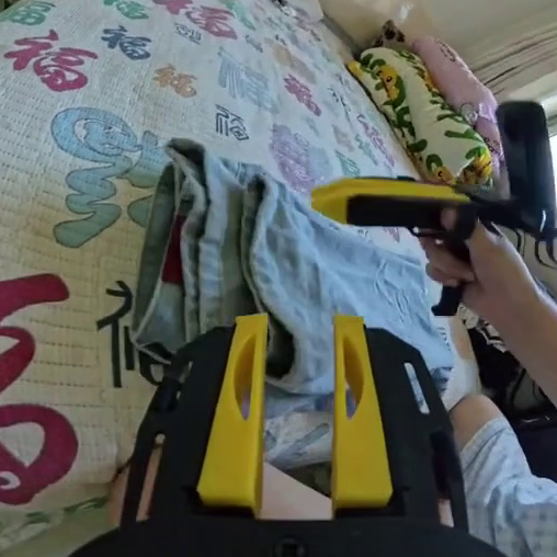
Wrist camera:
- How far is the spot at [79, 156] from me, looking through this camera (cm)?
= 28.2
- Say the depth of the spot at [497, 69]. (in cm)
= 167.9
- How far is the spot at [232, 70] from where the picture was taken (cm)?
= 57.4
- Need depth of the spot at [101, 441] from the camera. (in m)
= 0.196
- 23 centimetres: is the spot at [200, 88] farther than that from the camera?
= Yep.
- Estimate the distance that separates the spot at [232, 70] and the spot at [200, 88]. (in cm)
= 16.4
